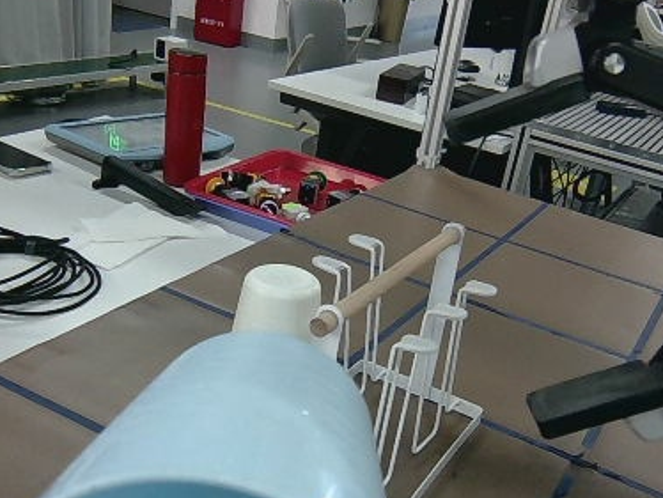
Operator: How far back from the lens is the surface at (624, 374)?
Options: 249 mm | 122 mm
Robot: 249 mm
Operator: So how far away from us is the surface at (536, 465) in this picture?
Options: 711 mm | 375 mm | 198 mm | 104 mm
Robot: 711 mm
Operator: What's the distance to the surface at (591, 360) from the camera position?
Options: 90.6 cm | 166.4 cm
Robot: 90.6 cm
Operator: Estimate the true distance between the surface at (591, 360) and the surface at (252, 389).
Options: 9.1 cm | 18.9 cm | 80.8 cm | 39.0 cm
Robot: 80.8 cm
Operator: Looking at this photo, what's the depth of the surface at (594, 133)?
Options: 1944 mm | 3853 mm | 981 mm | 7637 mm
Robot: 1944 mm
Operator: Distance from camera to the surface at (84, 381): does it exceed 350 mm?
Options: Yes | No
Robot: Yes
